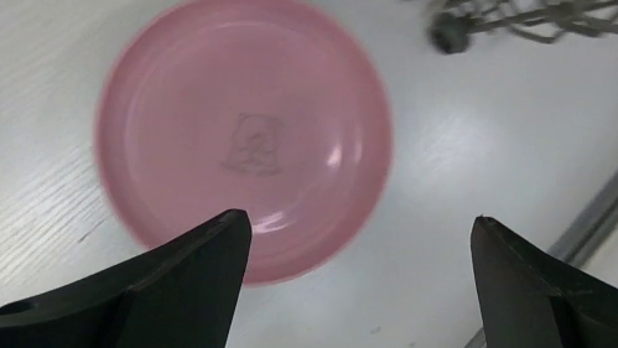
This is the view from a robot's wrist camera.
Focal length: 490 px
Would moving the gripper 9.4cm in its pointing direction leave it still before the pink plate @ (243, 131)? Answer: Yep
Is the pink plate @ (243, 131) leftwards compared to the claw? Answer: Yep
